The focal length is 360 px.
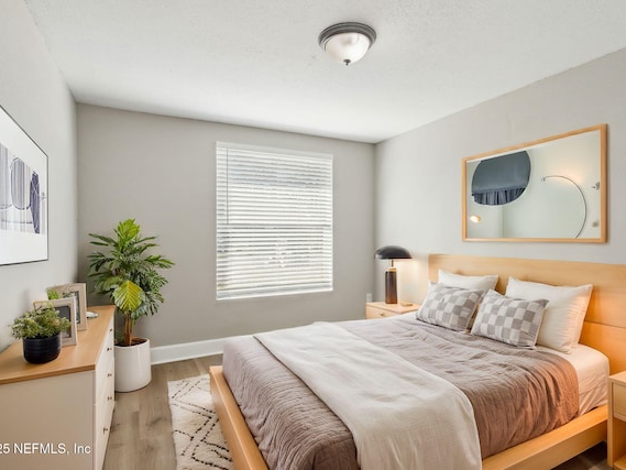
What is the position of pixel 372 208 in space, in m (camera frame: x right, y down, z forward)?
(0.83, -0.37, 4.97)

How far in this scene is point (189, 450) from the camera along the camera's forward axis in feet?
7.48

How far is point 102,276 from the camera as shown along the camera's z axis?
3.24 m

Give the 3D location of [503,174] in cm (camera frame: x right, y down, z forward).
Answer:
(171, -54, 317)

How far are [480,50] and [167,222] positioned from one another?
323 cm

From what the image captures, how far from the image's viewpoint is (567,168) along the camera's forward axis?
269 centimetres

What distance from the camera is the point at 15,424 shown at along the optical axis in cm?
151

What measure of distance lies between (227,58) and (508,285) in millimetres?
2843

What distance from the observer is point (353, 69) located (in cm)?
275

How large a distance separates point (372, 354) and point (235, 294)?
2283 millimetres

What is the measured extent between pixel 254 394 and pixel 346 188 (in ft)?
10.8

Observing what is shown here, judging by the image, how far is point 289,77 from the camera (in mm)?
2888

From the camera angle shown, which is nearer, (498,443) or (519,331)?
(498,443)

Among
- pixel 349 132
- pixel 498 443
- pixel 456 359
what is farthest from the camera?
pixel 349 132

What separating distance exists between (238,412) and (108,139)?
293 centimetres

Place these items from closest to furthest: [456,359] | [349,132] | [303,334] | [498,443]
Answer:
[498,443], [456,359], [303,334], [349,132]

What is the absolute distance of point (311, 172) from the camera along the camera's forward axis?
4587 millimetres

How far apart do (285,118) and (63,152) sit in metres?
2.05

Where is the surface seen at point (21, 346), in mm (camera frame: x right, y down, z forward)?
(-1500, 572, 1878)

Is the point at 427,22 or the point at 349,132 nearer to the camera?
the point at 427,22

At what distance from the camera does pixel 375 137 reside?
4591 mm

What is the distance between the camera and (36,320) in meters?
1.69

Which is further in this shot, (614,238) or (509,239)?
(509,239)
